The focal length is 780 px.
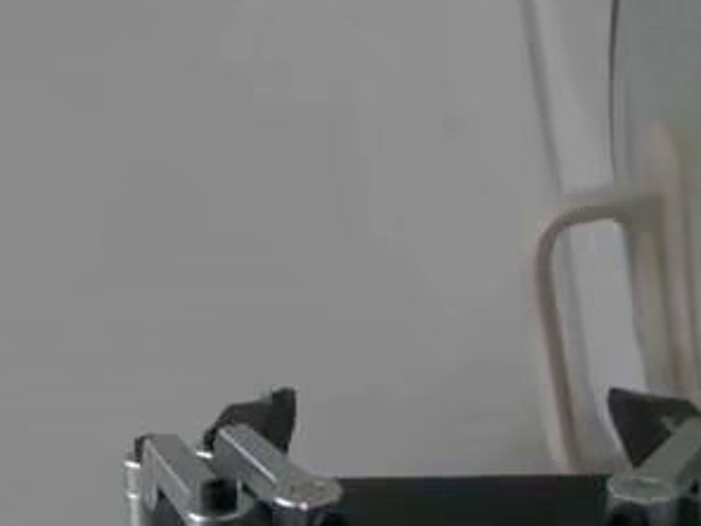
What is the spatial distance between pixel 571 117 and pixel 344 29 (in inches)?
6.55

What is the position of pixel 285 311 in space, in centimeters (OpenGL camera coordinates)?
(-4.5, -3.4, -56.1)

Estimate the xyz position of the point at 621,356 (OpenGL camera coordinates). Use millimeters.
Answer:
(160, -55, -449)

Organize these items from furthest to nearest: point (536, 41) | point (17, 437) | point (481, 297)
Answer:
point (17, 437)
point (481, 297)
point (536, 41)

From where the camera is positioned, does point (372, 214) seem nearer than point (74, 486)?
Yes

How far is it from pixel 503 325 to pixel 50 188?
33.0 cm

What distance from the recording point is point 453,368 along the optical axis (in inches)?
22.06

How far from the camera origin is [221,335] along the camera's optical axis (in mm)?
568

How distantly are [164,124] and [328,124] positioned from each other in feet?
0.37

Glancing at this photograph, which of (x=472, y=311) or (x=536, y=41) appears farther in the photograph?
(x=472, y=311)

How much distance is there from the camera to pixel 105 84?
53.6cm

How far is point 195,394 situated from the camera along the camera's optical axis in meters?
0.58

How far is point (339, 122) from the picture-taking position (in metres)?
0.53

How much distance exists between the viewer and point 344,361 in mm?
565

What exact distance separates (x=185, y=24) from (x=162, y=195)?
0.12m

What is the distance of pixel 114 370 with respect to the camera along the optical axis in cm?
58.0

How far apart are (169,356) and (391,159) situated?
0.21m

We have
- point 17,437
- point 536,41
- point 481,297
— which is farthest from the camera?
point 17,437

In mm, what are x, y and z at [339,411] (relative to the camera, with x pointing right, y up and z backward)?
(-6, -106, -573)

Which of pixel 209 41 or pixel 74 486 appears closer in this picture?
pixel 209 41

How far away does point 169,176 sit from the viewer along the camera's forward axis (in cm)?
54.6

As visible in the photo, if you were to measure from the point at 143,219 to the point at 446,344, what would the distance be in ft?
0.76

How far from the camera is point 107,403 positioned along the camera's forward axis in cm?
58.5
